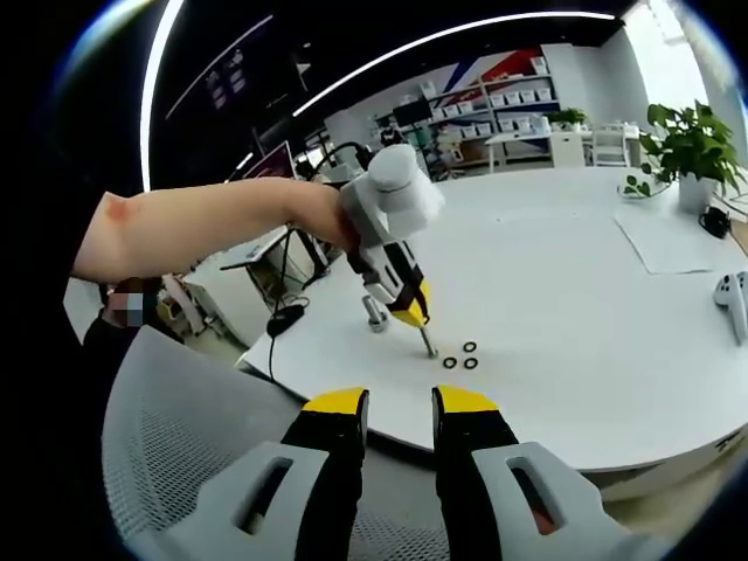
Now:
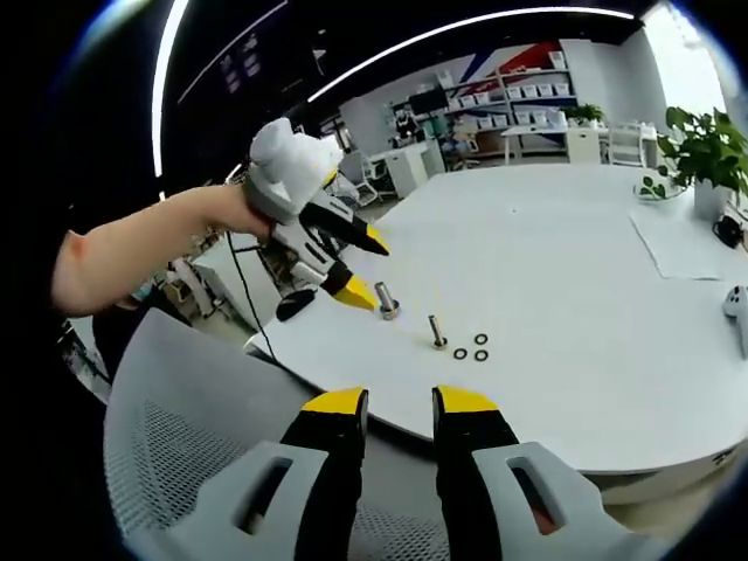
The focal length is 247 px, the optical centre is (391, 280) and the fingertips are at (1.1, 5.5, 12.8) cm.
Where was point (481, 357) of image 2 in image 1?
[471, 365]
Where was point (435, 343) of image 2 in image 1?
[426, 352]
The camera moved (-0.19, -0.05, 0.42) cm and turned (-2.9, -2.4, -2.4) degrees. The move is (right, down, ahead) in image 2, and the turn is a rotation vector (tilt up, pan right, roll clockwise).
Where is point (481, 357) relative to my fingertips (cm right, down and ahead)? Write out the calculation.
In image 1: (471, 365)
Lens distortion: small
With the camera's turn undone = (471, 365) rotated by (2.9, 2.4, 2.4) degrees = (478, 356)
Parallax in x = 478 - 481 = -3 px, too small to triangulate
Estimated depth ≈ 29.7 cm
Right of the camera ≈ 11.9 cm
Down from the camera ≈ 10.2 cm
Offset = (right, down, depth) - fingertips = (11.9, 10.2, 29.7) - (1.1, 5.5, 12.8) = (10.8, 4.7, 16.9) cm
Between the fingers? no
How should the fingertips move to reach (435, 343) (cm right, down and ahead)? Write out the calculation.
In image 1: (426, 352)
Lens distortion: small
With the camera's turn undone = (426, 352) rotated by (2.9, 2.4, 2.4) degrees = (433, 341)
Parallax in x = 433 - 435 = -2 px, too small to triangulate
Estimated depth ≈ 33.7 cm
Right of the camera ≈ 6.2 cm
Down from the camera ≈ 8.9 cm
Offset = (right, down, depth) - fingertips = (6.2, 8.9, 33.7) - (1.1, 5.5, 12.8) = (5.1, 3.4, 20.9) cm
Between the fingers? no
